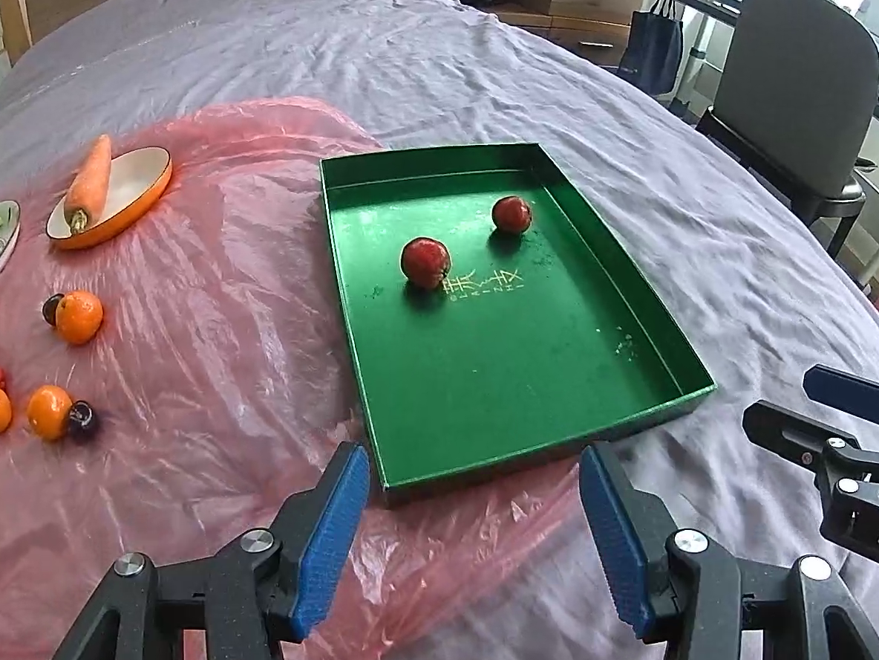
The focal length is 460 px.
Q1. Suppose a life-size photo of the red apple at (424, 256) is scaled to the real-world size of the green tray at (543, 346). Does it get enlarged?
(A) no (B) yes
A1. (B) yes

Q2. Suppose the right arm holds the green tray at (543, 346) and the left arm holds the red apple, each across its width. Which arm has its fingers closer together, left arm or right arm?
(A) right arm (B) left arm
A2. (B) left arm

